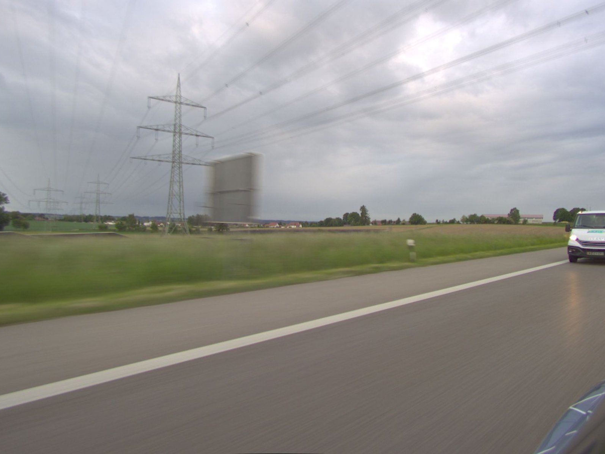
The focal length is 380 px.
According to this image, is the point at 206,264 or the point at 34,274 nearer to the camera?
the point at 34,274

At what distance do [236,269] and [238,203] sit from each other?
1963 millimetres

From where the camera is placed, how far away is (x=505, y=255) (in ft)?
64.2

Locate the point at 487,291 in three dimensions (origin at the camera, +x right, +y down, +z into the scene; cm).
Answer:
(418, 140, 878)

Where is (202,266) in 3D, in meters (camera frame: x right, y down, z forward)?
(-2.74, 1.04, 10.12)

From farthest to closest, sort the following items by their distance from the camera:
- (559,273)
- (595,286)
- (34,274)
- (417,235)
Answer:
1. (417,235)
2. (559,273)
3. (595,286)
4. (34,274)

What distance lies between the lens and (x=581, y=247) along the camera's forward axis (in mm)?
16029

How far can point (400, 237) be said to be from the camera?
23.8 metres

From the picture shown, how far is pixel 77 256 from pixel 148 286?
2.56m

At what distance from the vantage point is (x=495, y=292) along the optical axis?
876 centimetres

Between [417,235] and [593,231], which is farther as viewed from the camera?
[417,235]

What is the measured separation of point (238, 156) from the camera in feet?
37.9

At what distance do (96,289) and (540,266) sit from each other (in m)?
14.9

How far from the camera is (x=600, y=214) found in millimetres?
17026

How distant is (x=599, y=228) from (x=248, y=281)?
15.0 meters

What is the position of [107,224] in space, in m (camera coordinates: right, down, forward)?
(-8.35, -0.08, 15.55)

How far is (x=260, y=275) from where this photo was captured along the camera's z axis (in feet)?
36.3

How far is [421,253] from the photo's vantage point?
61.4 feet

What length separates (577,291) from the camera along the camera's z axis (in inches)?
349

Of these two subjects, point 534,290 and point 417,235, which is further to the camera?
point 417,235

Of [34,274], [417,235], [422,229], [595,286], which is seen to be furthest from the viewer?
[422,229]

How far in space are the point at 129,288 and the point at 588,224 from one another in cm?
1817

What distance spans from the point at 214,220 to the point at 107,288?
182 inches
